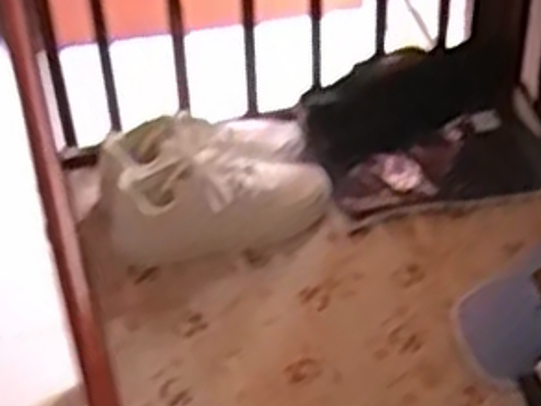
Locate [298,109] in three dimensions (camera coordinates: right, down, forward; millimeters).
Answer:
(39, -129, 1614)

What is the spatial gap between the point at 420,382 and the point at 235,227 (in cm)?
30.8

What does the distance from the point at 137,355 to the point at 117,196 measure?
229 millimetres

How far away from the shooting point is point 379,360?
51.60 inches

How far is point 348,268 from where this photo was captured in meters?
1.406

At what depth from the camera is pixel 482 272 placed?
56.10 inches

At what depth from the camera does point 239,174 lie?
1429mm

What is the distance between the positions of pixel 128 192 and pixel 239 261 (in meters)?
0.161

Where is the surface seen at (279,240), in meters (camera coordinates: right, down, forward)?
(0.012, 0.048, 1.481)

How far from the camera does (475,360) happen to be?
1322 millimetres

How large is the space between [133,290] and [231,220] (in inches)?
5.68

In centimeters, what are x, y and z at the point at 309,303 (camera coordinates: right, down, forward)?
(4.6, 12.0, 138.0)

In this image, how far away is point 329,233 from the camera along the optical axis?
4.862 feet

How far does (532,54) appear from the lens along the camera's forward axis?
162.7 cm

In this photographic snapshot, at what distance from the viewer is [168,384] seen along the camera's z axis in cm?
129.3

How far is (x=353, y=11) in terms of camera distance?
2708 mm
